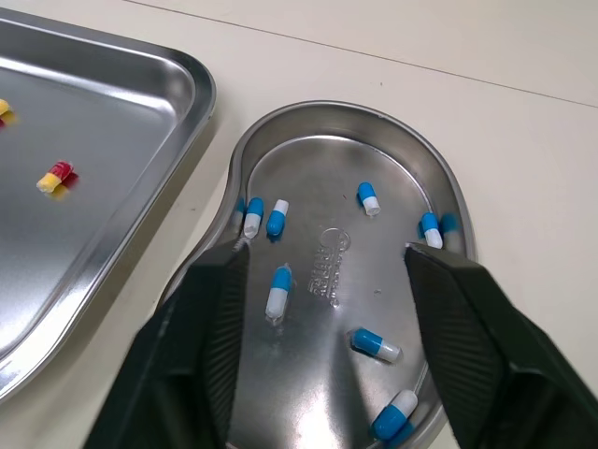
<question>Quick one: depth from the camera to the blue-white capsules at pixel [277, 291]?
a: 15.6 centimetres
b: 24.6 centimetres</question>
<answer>a</answer>
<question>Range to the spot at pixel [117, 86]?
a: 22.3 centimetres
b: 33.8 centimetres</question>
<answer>a</answer>
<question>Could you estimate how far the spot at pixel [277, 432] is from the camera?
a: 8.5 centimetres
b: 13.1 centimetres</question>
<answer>b</answer>
